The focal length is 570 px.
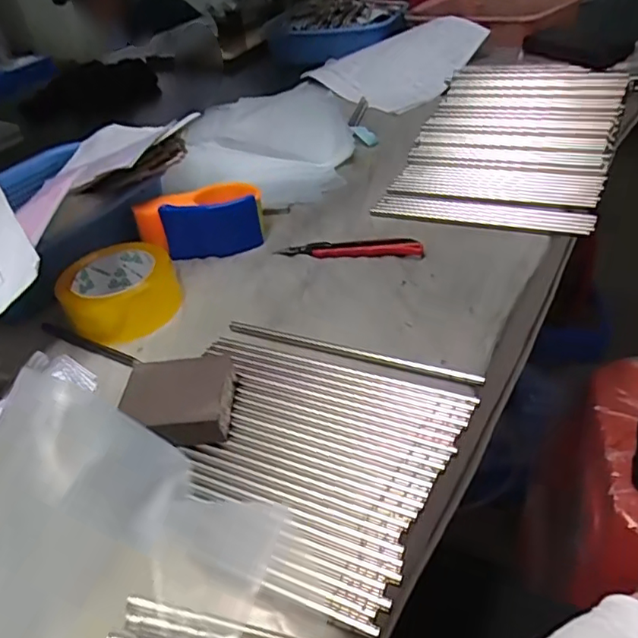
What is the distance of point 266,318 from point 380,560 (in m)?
0.250

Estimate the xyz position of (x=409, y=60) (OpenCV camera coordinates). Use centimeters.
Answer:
(14.0, -40.3, 89.2)

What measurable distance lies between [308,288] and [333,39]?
693 mm

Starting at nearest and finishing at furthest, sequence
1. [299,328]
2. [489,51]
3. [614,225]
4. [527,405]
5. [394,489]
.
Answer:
[394,489] → [299,328] → [489,51] → [527,405] → [614,225]

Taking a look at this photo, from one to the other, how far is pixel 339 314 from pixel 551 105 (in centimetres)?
45.6

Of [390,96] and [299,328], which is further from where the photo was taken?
[390,96]

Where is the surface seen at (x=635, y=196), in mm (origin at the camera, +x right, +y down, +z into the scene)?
(696, -270, 1260)

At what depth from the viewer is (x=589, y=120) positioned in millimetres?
710

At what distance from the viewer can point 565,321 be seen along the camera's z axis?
1407 mm

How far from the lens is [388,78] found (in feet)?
3.031

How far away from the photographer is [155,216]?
609 millimetres

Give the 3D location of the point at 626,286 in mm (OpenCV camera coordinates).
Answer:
(742, -78, 1379)

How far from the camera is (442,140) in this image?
735 millimetres

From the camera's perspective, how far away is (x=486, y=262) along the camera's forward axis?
0.592m

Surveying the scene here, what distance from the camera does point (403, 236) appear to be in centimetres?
58.2

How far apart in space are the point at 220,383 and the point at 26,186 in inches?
18.16

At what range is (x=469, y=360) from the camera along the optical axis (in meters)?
0.468

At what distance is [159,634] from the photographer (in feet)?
0.769

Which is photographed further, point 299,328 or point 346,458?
point 299,328

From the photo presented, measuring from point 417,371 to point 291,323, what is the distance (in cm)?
12.8

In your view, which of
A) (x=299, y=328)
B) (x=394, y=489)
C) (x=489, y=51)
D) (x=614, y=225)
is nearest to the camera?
(x=394, y=489)

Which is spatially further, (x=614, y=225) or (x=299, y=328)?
(x=614, y=225)

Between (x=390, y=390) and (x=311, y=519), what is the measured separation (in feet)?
0.395
